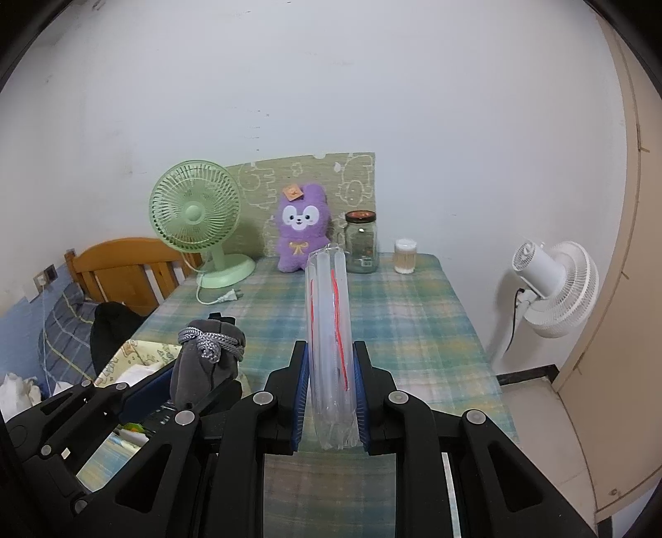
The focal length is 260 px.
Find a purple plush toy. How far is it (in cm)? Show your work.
Position in the image: (302, 219)
Edge pixels: (278, 229), (327, 226)
Span in pixels = sqrt((327 - 278)**2 + (229 - 226)**2) = 49 px
Physical span ~ 12.2 cm
Depth = focal length * physical span / span in pixels = 260 * 12.2 / 49 = 64.7 cm
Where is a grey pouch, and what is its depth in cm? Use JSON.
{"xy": [196, 376], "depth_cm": 11.1}
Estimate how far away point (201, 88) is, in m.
0.490
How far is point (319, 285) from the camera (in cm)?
12.8
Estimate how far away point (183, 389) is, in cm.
10.6
